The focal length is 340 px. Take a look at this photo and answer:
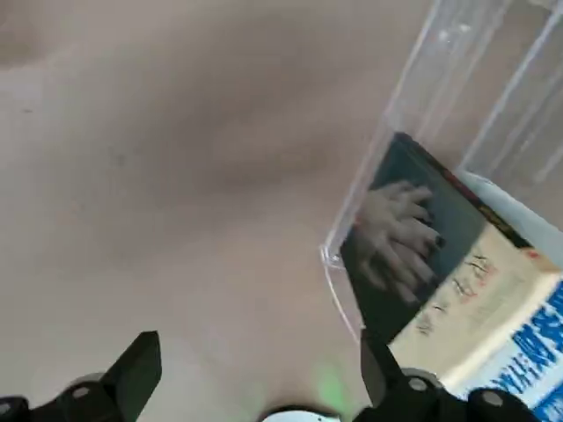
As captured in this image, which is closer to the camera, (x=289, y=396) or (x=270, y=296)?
(x=270, y=296)

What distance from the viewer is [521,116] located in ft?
1.117

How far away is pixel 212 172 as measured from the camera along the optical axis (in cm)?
38.2

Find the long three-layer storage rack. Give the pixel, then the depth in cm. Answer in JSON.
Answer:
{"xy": [479, 83], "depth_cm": 32.5}

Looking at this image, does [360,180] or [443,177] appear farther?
[360,180]

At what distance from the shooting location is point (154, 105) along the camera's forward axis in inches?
13.45

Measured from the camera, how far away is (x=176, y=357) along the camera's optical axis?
566 millimetres

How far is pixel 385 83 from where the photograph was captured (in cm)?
32.7

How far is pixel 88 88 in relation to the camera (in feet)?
1.093

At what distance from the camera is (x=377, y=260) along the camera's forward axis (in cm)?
34.5

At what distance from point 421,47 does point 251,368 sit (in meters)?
0.534

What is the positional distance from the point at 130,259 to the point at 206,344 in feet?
0.638

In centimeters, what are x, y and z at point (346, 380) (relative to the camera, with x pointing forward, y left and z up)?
(60.4, -11.3, -29.9)

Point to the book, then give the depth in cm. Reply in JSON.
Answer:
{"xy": [414, 254], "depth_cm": 29.6}

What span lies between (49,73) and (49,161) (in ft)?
0.324

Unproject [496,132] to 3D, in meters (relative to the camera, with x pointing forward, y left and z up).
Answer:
(0.350, -0.222, 0.083)

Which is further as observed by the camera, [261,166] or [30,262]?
[30,262]

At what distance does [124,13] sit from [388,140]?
277 mm

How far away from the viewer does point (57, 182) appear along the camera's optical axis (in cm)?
39.0
